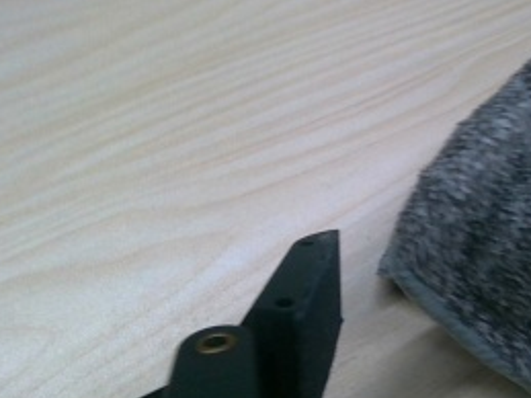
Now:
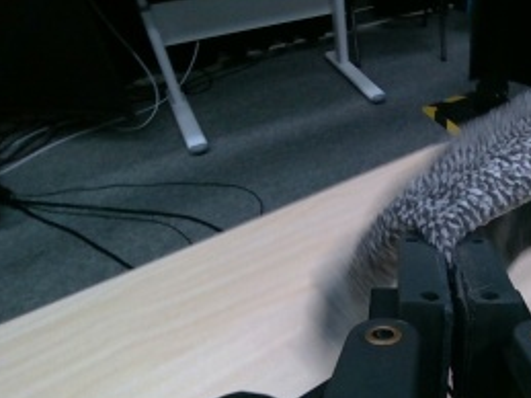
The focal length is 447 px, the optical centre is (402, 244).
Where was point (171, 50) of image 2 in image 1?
out of view
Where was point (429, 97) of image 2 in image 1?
out of view
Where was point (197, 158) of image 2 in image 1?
out of view
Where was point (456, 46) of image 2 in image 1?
out of view
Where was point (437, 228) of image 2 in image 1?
moved
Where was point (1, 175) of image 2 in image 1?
out of view
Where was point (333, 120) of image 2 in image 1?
out of view
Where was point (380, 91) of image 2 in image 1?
out of view
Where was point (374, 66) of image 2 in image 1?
out of view
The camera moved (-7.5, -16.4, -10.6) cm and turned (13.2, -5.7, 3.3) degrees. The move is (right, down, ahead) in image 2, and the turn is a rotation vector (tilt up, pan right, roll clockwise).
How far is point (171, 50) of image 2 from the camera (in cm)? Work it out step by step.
Same point in image 1: out of view, so can't triangulate
Estimated depth ≈ 191.9 cm
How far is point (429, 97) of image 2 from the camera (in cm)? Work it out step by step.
Same point in image 1: out of view, so can't triangulate
Estimated depth ≈ 199.1 cm
